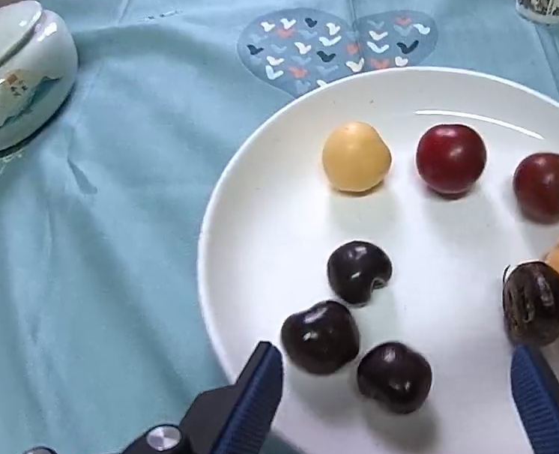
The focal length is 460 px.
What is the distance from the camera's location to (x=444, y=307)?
219 mm

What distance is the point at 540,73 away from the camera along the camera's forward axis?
30.8 cm

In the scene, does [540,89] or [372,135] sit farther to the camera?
[540,89]

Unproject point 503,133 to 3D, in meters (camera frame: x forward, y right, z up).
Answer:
(0.264, 0.140, 0.061)

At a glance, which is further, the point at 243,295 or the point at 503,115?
the point at 503,115

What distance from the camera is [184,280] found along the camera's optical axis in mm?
252

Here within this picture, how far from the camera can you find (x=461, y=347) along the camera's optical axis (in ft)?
0.675

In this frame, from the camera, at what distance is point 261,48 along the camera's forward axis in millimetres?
356

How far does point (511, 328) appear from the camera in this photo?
0.629 feet

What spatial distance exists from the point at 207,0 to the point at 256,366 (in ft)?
1.323

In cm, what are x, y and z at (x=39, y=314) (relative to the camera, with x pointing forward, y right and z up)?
(25.3, -15.1, -5.1)

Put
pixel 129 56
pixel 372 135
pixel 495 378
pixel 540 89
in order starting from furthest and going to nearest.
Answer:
pixel 129 56
pixel 540 89
pixel 372 135
pixel 495 378

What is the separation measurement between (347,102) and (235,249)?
0.116m

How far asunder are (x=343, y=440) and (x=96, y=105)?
1.020 feet

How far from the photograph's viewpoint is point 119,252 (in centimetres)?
26.6

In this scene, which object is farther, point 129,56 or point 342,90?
point 129,56

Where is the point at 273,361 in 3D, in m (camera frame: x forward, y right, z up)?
(0.114, -0.003, -0.034)

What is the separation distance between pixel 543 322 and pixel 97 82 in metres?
0.380

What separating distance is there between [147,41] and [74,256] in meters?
0.212

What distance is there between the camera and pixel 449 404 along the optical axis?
19.1cm

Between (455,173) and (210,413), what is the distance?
0.187 metres

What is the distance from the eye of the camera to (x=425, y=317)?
0.218m

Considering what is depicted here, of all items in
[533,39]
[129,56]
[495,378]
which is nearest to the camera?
[495,378]
